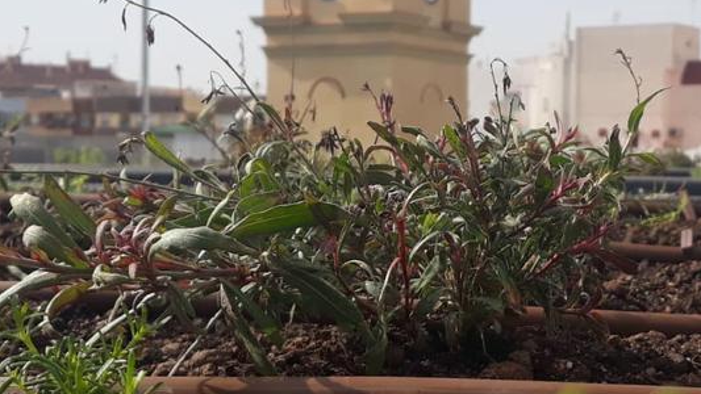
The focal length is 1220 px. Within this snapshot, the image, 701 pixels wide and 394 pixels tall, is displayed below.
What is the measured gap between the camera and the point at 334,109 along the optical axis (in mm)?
38477

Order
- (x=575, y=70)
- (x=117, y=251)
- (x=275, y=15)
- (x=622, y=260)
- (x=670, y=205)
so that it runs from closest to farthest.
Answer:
(x=117, y=251), (x=622, y=260), (x=670, y=205), (x=275, y=15), (x=575, y=70)

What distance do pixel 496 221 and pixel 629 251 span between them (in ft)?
5.29

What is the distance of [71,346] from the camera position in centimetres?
170

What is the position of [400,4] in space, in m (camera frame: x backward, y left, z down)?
(-37.90, -1.56, -5.99)

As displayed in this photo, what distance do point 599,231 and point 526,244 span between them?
150mm

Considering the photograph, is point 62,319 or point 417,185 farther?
point 62,319

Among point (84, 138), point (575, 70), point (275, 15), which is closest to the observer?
point (84, 138)

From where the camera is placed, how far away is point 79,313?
301cm

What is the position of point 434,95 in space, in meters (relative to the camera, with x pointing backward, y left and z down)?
(-39.48, -2.74, -3.31)

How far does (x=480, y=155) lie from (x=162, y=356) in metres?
0.74

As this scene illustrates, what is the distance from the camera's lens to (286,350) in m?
2.21

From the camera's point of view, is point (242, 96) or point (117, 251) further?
point (242, 96)

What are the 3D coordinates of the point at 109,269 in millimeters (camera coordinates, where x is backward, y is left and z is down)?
(-2099, 398, 122)

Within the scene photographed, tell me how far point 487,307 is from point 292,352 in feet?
1.17

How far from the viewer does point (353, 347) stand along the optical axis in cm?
222

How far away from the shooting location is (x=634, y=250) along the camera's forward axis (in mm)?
3785

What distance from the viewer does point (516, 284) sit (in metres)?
2.29

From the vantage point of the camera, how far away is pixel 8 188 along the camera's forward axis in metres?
5.45

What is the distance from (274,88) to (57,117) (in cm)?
711

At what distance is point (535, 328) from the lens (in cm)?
242

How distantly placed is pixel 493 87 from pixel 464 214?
69 cm

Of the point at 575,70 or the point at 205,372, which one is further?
the point at 575,70
